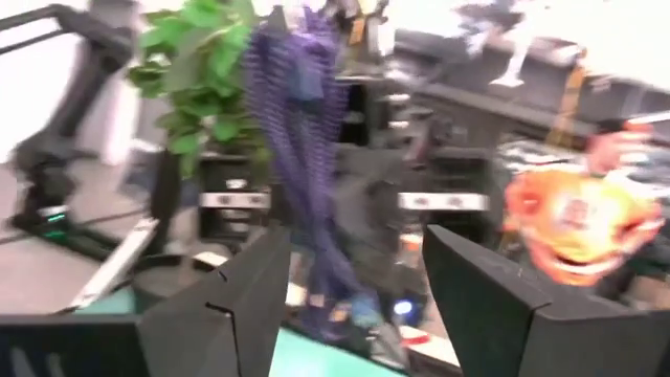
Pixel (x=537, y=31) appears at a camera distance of 3.57 m.
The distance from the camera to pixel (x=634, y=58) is 3.56 m.
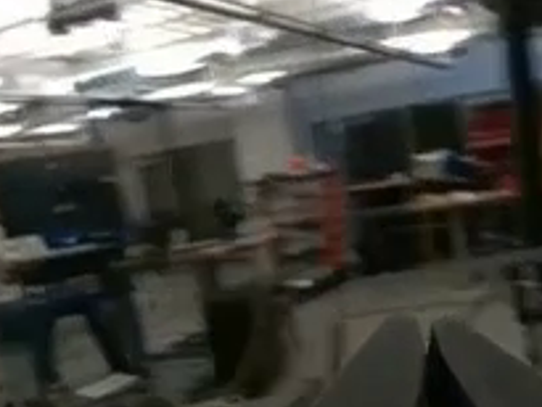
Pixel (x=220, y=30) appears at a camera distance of 5.03 m.
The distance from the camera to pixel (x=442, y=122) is 4.87 m.
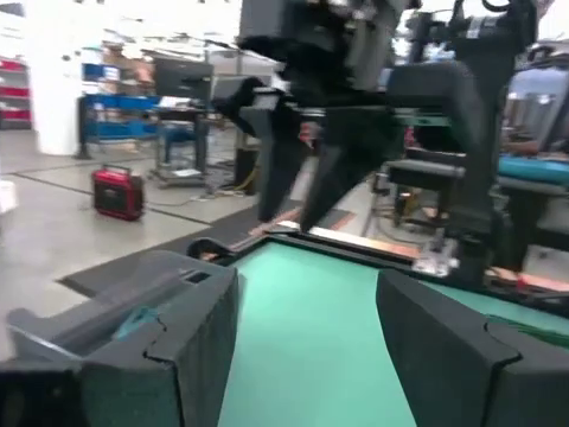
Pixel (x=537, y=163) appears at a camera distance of 0.95 m.
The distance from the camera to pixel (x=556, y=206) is 1.03 m.
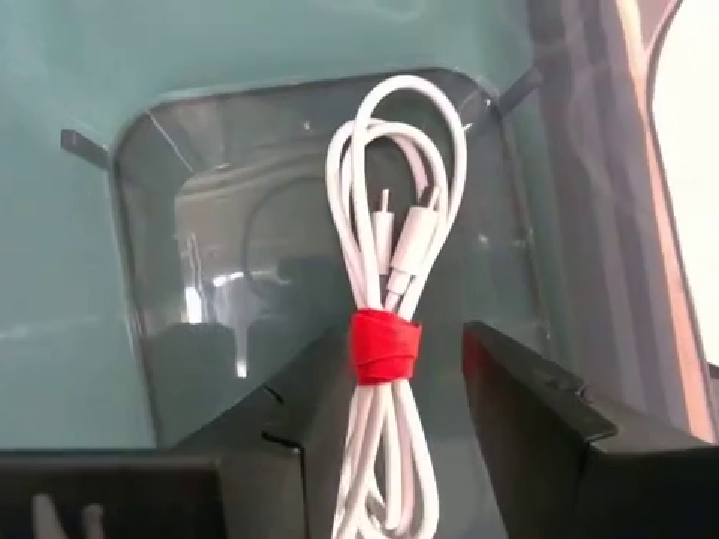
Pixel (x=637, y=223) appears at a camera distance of 0.14 m.
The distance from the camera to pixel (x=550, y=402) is 0.07 m.
